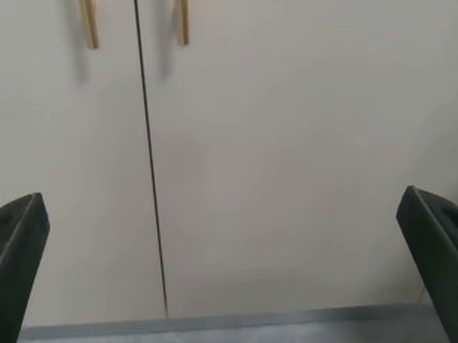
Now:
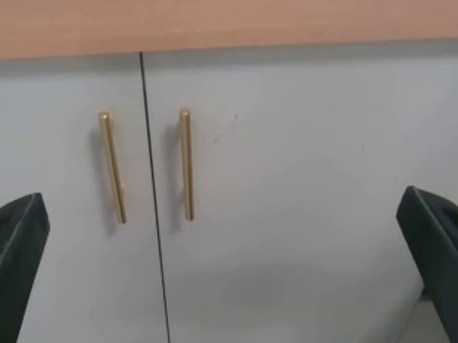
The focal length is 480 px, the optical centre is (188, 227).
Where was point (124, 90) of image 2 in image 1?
out of view
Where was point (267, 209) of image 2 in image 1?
[284, 45]
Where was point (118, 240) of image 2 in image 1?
[92, 90]
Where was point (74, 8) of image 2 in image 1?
out of view
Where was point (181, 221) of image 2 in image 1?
[173, 58]
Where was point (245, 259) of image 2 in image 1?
[254, 128]
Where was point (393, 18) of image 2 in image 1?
out of view
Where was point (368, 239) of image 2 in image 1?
[411, 101]
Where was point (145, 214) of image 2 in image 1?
[125, 46]
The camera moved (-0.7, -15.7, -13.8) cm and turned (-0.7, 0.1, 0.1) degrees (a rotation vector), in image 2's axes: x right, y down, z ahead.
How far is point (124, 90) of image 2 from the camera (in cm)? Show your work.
Match in image 1: out of view, so can't triangulate
Estimated depth ≈ 45.9 cm
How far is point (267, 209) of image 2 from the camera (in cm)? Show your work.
Match in image 1: (284, 45)
Lens distortion: small
Without the rotation = (284, 45) rotated by (0.7, -0.1, -0.1) degrees = (283, 38)
Disparity in y = 38 − 209 = -171 px
Pixels from centre = 38 − 227 = -189 px
Depth = (focal length × move down − pixels from centre × move ahead) ÷ disparity = (480 × (-15.7) − (-189) × (-13.8)) ÷ (-171) = (-7536 − 2608.2) ÷ (-171) = -10144.2 ÷ (-171) = 59.3 cm
